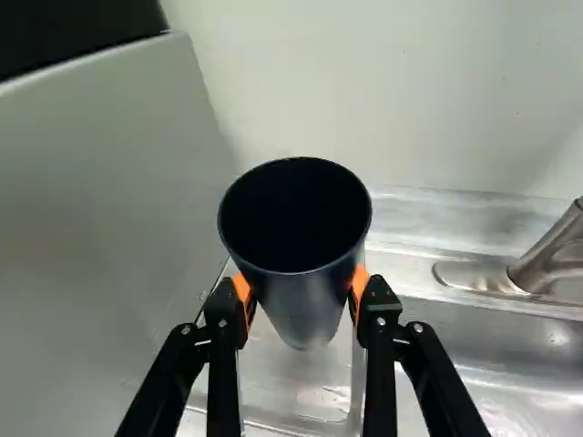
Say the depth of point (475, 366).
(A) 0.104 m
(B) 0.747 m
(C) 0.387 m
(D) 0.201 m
(C)
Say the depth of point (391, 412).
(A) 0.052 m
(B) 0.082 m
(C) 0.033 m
(B)
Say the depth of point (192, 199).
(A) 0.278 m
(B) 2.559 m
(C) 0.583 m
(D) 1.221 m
(A)
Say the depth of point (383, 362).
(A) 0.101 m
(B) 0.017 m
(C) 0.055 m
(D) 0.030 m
(A)
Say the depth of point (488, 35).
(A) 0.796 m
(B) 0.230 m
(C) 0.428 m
(B)
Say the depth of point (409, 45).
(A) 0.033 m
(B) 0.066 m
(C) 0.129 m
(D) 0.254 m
(D)
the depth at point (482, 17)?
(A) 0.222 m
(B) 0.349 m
(A)
